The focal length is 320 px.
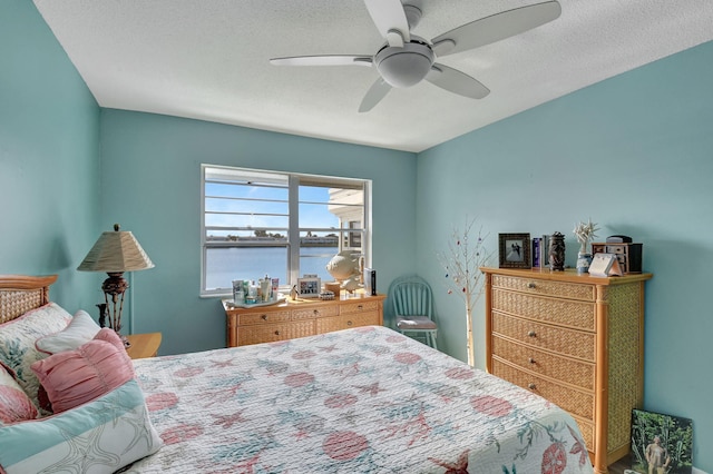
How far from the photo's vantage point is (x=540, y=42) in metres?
1.82

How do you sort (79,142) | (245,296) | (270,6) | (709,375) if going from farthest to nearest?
(245,296) > (79,142) > (709,375) > (270,6)

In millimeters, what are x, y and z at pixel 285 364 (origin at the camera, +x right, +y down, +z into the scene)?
(-401, 724, 1790)

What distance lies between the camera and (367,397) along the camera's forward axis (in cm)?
142

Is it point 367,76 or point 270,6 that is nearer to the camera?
point 270,6

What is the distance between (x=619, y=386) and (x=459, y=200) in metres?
2.13

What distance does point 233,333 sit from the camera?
9.37ft

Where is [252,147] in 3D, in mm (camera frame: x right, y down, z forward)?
(-1092, -940, 3307)

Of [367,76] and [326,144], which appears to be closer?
[367,76]

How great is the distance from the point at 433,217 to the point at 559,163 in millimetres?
1561

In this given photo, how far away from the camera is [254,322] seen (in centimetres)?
293

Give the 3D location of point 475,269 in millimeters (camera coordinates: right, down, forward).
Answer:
(1278, 354, 3396)

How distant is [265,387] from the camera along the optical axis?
4.94 feet

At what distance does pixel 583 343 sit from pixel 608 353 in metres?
0.13

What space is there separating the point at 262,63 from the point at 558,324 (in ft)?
8.66

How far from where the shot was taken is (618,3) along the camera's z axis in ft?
4.99

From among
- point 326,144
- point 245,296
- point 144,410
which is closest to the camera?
point 144,410

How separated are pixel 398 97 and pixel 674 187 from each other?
6.32 ft

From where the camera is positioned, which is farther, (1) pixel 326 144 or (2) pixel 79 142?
(1) pixel 326 144

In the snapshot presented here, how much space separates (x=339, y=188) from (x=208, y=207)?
1503mm

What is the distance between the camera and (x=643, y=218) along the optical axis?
2098mm

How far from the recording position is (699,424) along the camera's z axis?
6.12 feet

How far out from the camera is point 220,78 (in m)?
2.27
